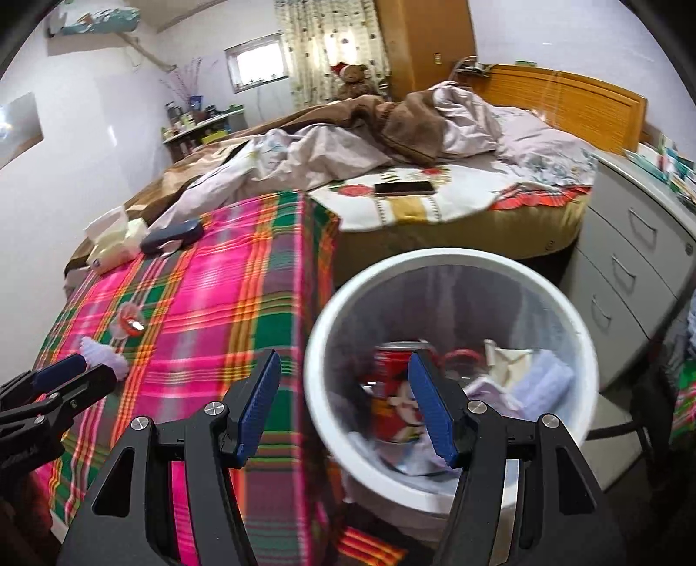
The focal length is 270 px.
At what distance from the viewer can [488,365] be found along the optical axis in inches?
8.69

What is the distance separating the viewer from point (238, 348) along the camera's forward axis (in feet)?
0.721

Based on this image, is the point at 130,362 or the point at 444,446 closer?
the point at 444,446

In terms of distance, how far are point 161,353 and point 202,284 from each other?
10.4 centimetres

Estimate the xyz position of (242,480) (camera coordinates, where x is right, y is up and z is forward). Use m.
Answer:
(-0.065, -0.126, 0.136)

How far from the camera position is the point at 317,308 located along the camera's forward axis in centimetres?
30.4

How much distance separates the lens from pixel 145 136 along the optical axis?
59.73 inches

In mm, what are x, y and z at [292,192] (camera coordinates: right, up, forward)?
(-84, 171, 445)

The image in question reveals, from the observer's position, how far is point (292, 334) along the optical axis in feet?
0.743

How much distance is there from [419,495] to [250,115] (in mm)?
2834

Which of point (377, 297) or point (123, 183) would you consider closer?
point (377, 297)

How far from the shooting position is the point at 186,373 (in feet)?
0.675

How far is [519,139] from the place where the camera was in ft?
2.200

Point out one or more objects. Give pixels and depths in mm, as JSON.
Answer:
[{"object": "phone", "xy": [405, 188], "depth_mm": 645}, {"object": "pink plaid cloth", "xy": [225, 305], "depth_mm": 263}, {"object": "white bin", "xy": [444, 257], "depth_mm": 258}, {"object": "red can", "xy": [392, 391], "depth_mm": 196}, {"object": "dark blue case", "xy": [172, 236], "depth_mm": 371}, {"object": "tissue box", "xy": [113, 244], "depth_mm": 372}]

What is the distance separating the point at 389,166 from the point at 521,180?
40.9cm

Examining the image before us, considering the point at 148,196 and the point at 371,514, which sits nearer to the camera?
the point at 371,514

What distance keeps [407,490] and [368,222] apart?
20.29 inches

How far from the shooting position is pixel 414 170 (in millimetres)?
731
